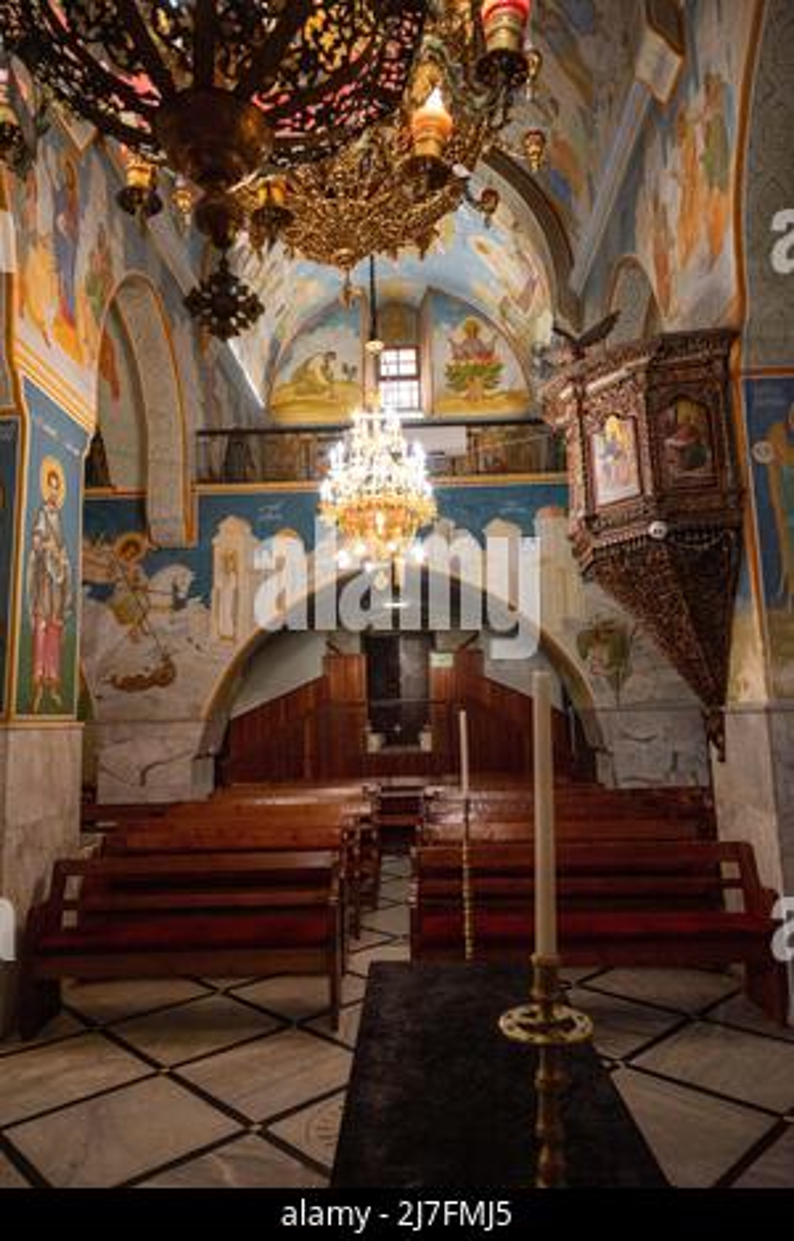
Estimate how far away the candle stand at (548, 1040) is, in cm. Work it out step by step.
Endpoints: (534, 957), (553, 1187)
True size ≈ 35.4 cm
Size in pixels = √((553 − 534)² + (1187 − 957)²) = 231 px
Focal length ≈ 730 px
Distance = focal length × true size / size in pixels = 730 × 35.4 / 231 = 111.9 cm
